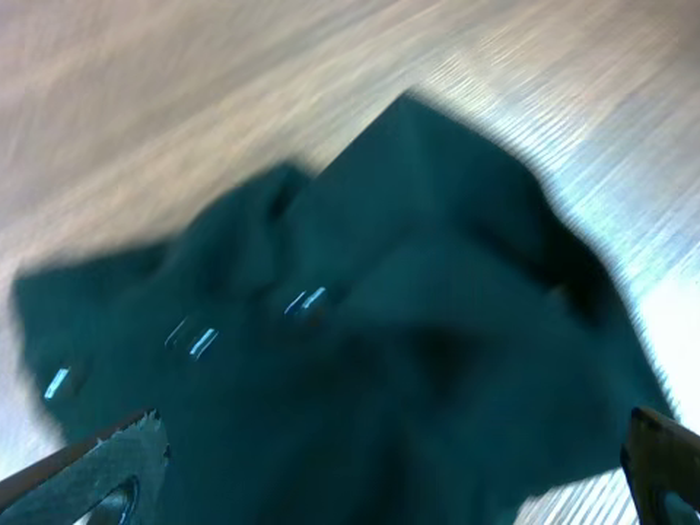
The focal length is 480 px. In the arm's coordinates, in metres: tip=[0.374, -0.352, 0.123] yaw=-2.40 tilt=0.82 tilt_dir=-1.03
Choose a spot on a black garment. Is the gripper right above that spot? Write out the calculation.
Black garment: at (406, 403)
Spot straight below the gripper: (337, 430)
Offset right in the picture ≈ 0.031 m
Offset up in the picture ≈ 0.012 m
Picture right, in the arm's axes = (cos(yaw), sin(yaw)) = (cos(-2.40), sin(-2.40)) = (-0.737, -0.675)
Picture up, in the arm's axes = (-sin(yaw), cos(yaw)) = (0.675, -0.737)
Move = offset right × picture right + offset up × picture up = 0.031 × (-0.737, -0.675) + 0.012 × (0.675, -0.737) = (-0.015, -0.030) m
New position = tip + move = (0.374, -0.352) + (-0.015, -0.030) = (0.359, -0.382) m
Length of the move = √((-0.015)² + (-0.030)²) = 0.034 m
Lined up (within 0.02 m)? 0.034 ≥ 0.02, so no
